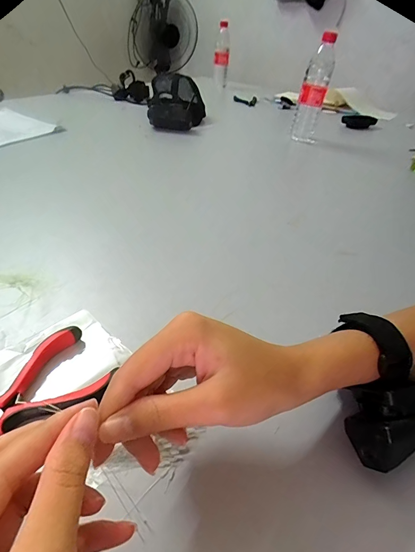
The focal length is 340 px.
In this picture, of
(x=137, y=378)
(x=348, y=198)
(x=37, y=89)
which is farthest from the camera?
(x=37, y=89)

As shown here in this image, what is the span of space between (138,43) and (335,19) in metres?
1.281

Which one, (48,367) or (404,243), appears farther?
(404,243)

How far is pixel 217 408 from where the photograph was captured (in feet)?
0.522

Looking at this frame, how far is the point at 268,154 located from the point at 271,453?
100.1 cm

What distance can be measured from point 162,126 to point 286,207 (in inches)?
21.86

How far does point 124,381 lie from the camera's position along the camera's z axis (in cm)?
16.5

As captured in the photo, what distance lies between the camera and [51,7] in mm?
1701

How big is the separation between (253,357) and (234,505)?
0.101 meters

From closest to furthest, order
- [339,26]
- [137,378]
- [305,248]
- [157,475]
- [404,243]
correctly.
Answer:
1. [137,378]
2. [157,475]
3. [404,243]
4. [305,248]
5. [339,26]

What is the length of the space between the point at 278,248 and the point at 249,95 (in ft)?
1.950

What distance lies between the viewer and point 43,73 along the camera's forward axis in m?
1.792

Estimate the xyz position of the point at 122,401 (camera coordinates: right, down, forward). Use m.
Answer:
(-0.041, 0.061, 0.162)

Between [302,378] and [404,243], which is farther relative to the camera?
[404,243]

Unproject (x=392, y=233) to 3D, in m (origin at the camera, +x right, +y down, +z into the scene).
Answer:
(0.597, -0.136, 1.082)

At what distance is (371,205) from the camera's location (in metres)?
0.972

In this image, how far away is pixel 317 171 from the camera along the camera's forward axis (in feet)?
3.214

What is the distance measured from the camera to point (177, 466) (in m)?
0.215

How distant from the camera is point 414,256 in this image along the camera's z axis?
1153 millimetres

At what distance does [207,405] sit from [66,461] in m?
0.062

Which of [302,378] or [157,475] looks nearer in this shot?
[302,378]

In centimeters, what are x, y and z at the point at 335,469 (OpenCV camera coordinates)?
(8.6, 12.9, 22.4)

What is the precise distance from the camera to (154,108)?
83.7cm
